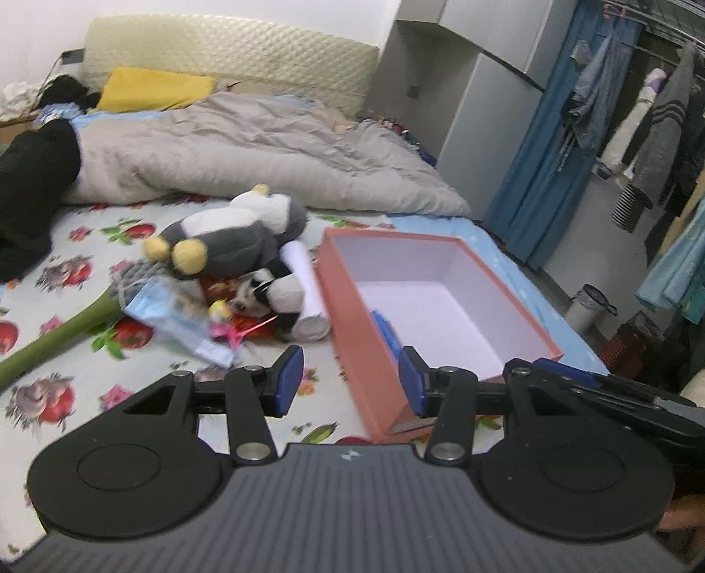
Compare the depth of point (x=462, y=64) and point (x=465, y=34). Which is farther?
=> Point (x=462, y=64)
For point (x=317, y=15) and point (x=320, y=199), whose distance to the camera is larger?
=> Point (x=317, y=15)
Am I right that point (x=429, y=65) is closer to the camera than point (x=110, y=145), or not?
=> No
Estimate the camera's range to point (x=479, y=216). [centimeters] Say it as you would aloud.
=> Two hundred fifty-two centimetres
